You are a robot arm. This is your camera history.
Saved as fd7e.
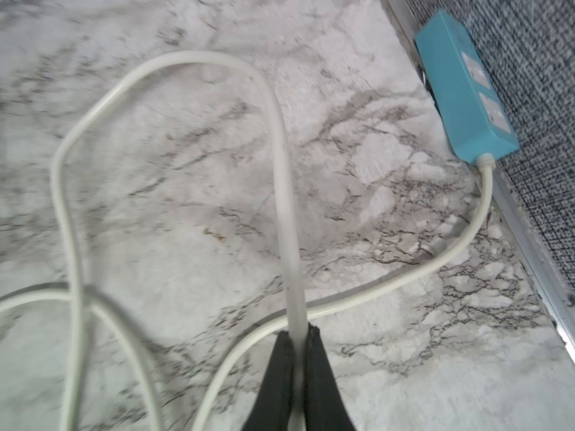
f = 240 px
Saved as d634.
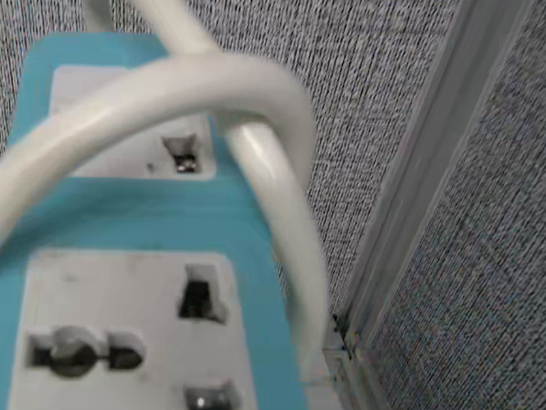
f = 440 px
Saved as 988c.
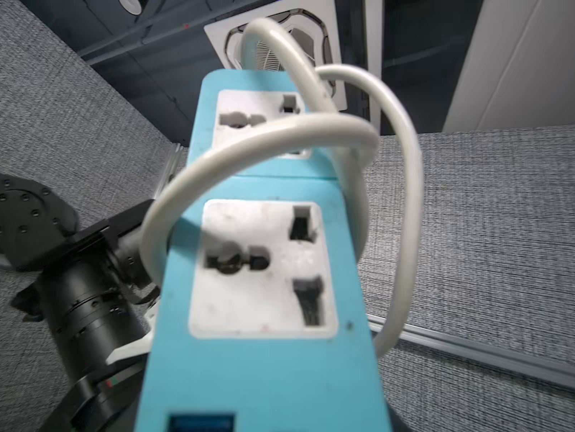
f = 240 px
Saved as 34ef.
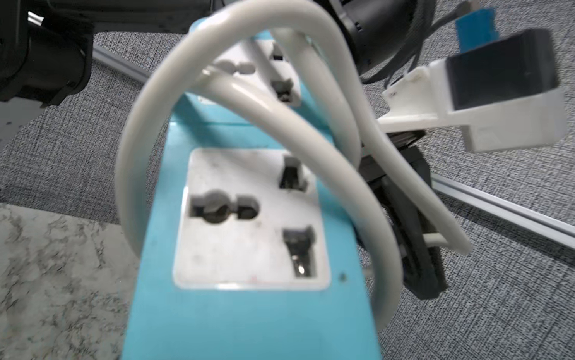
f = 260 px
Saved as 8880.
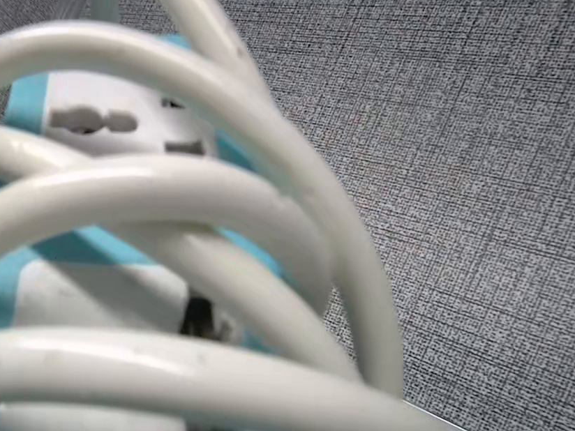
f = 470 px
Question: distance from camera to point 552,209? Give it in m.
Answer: approx. 0.619 metres

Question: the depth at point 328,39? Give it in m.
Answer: approx. 0.765 metres

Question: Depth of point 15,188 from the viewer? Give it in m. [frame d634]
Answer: approx. 0.058 metres

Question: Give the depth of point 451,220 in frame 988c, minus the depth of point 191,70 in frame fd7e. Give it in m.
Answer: 0.353 metres

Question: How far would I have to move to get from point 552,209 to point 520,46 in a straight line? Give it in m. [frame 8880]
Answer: approx. 0.187 metres

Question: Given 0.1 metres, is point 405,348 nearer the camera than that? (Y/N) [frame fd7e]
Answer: N

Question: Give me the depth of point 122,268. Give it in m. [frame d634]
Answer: approx. 0.068 metres

